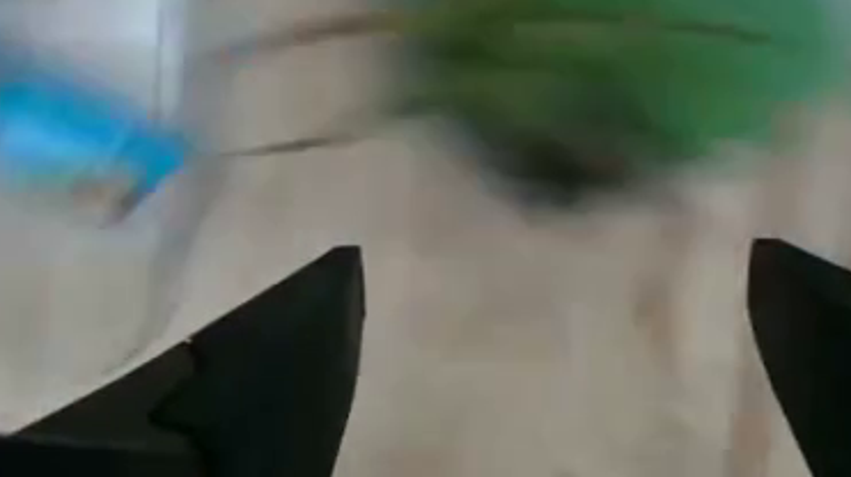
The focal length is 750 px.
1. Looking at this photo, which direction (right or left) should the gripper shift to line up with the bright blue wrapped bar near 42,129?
left
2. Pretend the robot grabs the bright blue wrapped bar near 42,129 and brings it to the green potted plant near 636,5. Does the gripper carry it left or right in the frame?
right
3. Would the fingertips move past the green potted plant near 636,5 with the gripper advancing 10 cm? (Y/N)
N
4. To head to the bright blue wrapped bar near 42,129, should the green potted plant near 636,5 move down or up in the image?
down
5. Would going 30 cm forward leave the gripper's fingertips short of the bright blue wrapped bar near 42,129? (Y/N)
N
